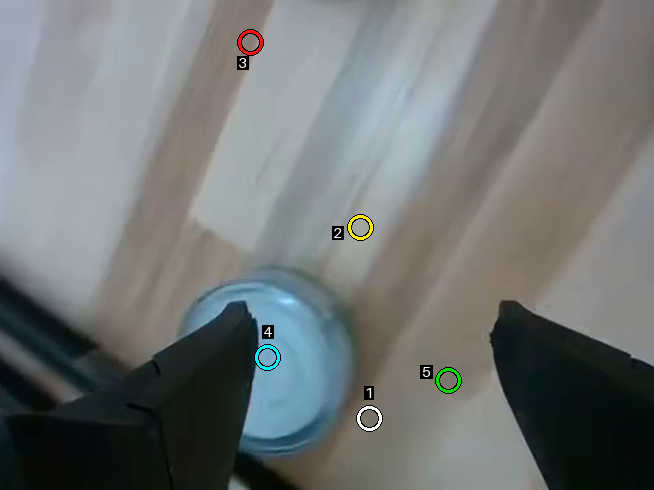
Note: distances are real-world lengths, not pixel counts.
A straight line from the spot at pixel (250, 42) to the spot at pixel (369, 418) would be 20 centimetres long.
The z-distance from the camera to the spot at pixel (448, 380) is 22 centimetres.
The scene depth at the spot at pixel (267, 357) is 21 centimetres.
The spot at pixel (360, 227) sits 22 centimetres from the camera.
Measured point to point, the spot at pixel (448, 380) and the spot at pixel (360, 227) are 9 centimetres apart.
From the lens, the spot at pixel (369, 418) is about 23 centimetres away.
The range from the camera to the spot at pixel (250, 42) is 22 centimetres.
